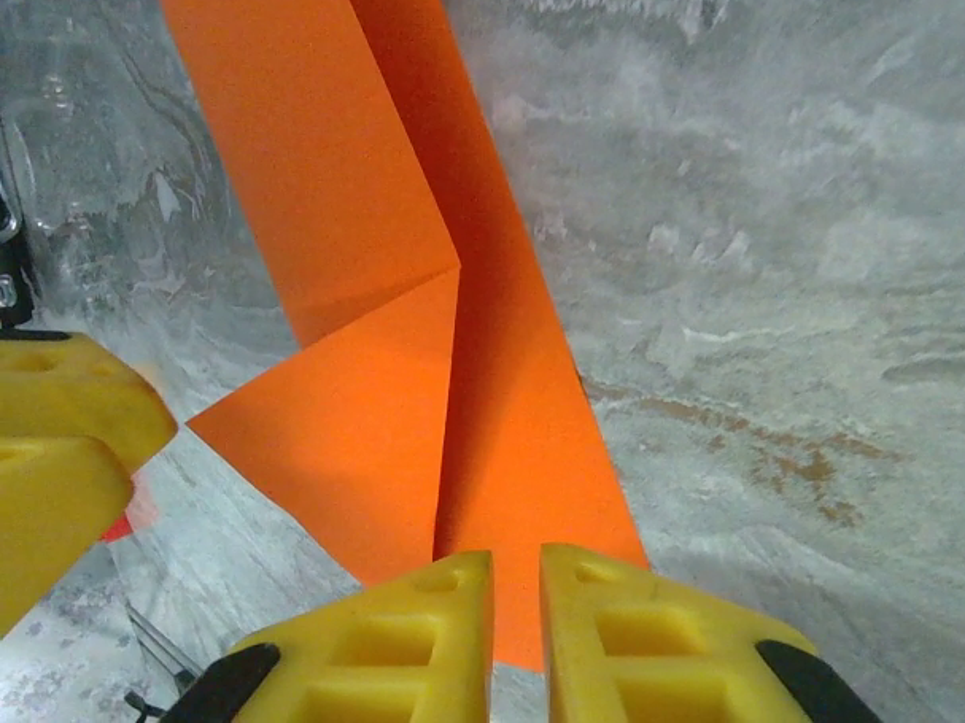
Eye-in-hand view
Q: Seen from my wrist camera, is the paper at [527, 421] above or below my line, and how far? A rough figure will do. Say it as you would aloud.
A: Up by three millimetres
